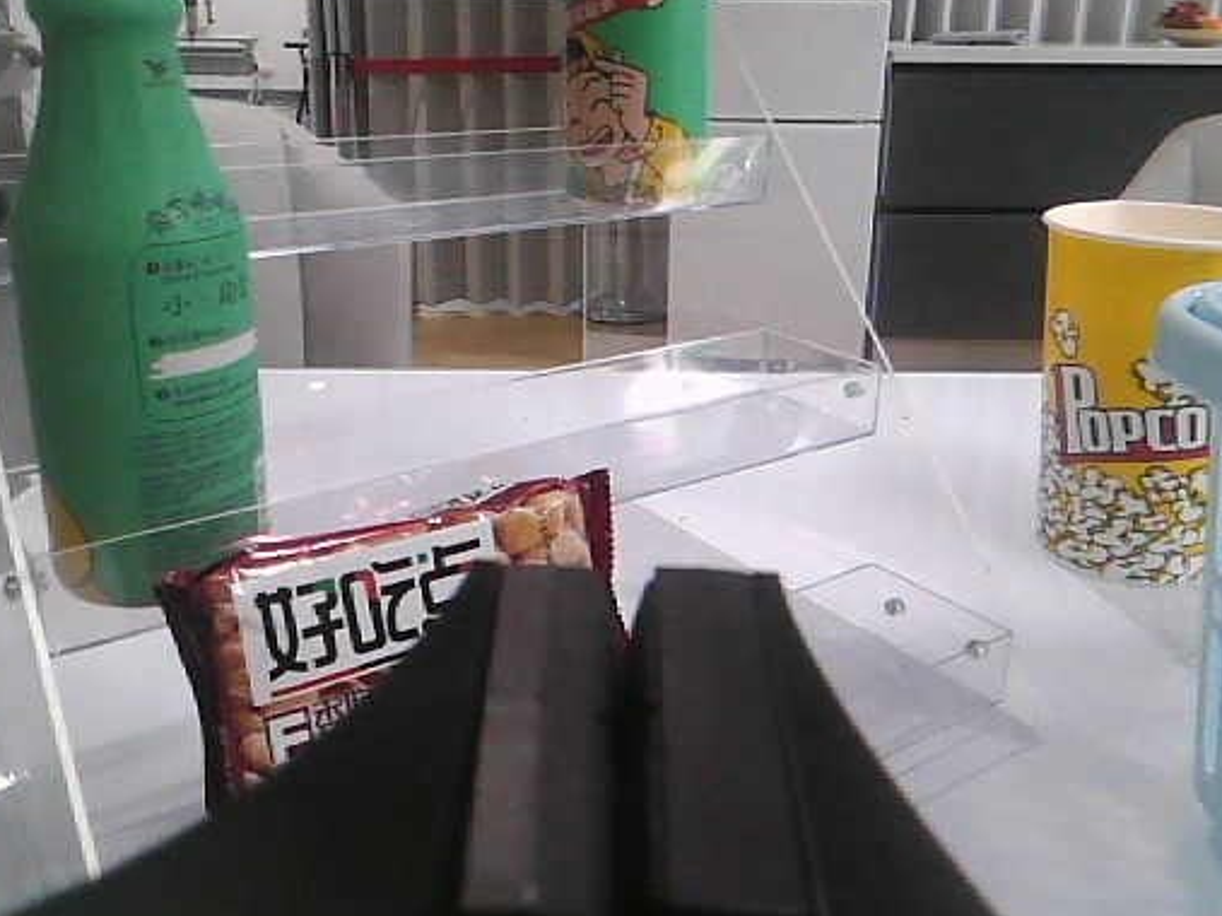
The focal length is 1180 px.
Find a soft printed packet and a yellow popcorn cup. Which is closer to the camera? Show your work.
Soft printed packet: at (290, 627), depth: about 32.9 cm
Yellow popcorn cup: at (1124, 437), depth: about 57.5 cm
Compare the depths: 32.9 < 57.5
Answer: soft printed packet
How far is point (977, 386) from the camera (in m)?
0.91
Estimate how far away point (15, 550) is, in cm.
32.0
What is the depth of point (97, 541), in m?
0.35
